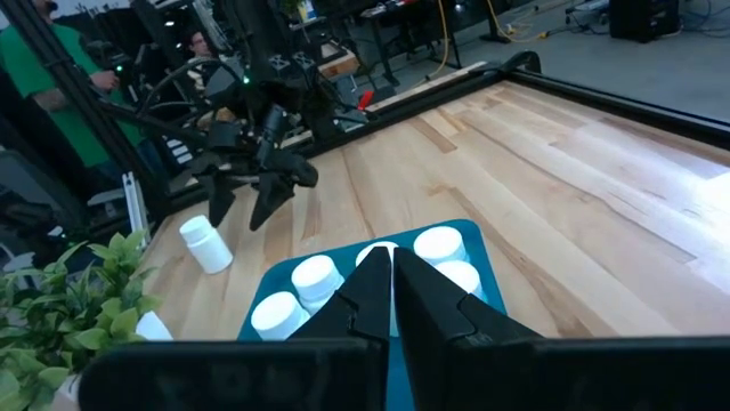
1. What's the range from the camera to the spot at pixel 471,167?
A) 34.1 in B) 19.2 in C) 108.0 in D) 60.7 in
B
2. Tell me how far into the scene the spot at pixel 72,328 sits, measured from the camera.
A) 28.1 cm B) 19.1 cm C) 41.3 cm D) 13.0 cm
A
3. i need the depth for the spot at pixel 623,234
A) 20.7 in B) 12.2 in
B
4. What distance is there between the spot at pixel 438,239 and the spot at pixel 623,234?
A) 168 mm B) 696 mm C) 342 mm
A
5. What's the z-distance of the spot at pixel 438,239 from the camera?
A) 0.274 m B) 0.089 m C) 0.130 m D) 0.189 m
A
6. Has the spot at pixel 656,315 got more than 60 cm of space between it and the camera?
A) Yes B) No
B
